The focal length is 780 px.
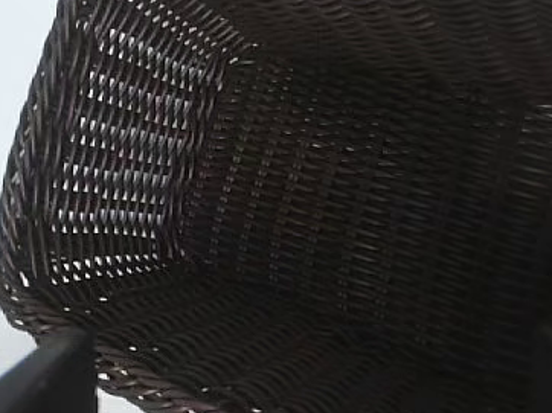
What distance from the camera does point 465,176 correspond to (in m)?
0.345

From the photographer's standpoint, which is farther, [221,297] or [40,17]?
[40,17]

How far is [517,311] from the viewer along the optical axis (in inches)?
12.61

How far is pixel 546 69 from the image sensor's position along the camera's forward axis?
0.979 feet

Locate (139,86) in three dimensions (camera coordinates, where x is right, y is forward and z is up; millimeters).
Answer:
(-70, 403, 62)

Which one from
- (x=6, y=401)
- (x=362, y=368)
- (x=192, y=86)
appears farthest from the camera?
(x=192, y=86)

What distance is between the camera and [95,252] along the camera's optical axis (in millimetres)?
397

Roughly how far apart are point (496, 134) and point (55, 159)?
20.8 centimetres

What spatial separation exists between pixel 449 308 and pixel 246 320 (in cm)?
9.1

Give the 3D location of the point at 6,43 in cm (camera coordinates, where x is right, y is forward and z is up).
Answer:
(-19.3, 56.7, 11.7)

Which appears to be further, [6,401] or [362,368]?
[362,368]

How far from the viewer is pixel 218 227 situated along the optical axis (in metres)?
0.411

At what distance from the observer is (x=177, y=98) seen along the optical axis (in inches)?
16.51

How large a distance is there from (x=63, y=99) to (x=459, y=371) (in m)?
0.221

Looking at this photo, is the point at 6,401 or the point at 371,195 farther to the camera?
the point at 371,195

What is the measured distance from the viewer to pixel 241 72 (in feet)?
1.391

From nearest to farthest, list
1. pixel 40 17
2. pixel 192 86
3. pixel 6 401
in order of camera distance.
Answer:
1. pixel 6 401
2. pixel 192 86
3. pixel 40 17

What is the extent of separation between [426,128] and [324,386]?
130 mm

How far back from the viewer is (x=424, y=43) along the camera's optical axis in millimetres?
321

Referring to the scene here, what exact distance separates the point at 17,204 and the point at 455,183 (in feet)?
0.672

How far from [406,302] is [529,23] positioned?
0.136 metres

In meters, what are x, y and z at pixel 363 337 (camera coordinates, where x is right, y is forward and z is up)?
(0.039, 0.352, -0.059)

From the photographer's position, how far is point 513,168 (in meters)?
0.335
